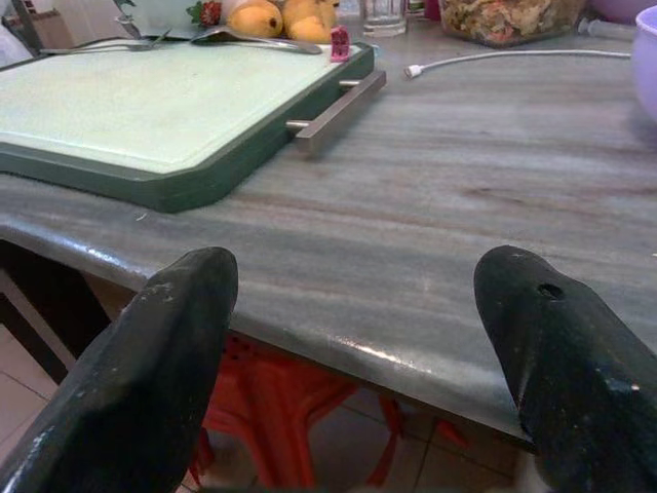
[request] The surface at 169,233 — depth? Tell me briefly.
[reply] The depth is 21.7 cm.
[request] How much deeper does the surface at 145,29 sit in the image than the surface at 322,359? Tell me briefly.
[reply] 32.7 cm farther.
[request] Please identify which of the surface at 218,69 and the surface at 191,391 is nearest the camera. Tell me briefly.
[reply] Going with the surface at 191,391.
[request] Is the surface at 480,60 set back farther from the camera than the surface at 40,149? Reply YES or NO.
[reply] YES.
